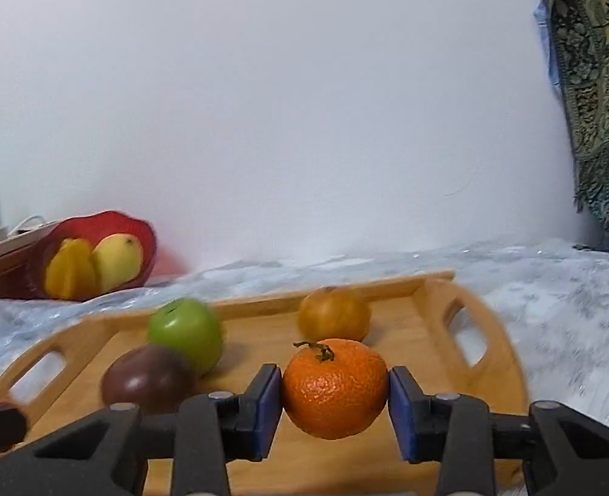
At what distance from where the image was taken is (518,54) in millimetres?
658

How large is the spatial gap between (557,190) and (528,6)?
33.2cm

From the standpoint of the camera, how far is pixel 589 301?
0.361m

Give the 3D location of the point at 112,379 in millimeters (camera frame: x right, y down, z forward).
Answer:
(-121, 80, 257)

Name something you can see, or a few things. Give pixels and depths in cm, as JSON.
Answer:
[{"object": "apple", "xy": [186, 334], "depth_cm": 30.7}, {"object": "tray", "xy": [487, 363], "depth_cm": 24.5}, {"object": "orange tangerine", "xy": [334, 388], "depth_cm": 12.5}]

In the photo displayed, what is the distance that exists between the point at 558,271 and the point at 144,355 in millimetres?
434

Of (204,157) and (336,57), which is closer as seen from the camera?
(336,57)

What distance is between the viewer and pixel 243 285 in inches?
22.95

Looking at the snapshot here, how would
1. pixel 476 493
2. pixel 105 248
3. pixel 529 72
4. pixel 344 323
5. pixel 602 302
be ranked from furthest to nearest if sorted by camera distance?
pixel 529 72
pixel 105 248
pixel 602 302
pixel 344 323
pixel 476 493

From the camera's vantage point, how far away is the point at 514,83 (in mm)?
672

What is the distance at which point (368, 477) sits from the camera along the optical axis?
18.0 cm

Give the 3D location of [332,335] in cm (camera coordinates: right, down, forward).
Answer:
(2.0, 6.1, 31.3)

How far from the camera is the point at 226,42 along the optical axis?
70.6 centimetres

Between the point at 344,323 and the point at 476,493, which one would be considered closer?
the point at 476,493

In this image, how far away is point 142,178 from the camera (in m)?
0.774

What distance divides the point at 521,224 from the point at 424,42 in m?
0.353

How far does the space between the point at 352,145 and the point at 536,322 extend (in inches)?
18.35

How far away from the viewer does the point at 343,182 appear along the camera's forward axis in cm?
74.2
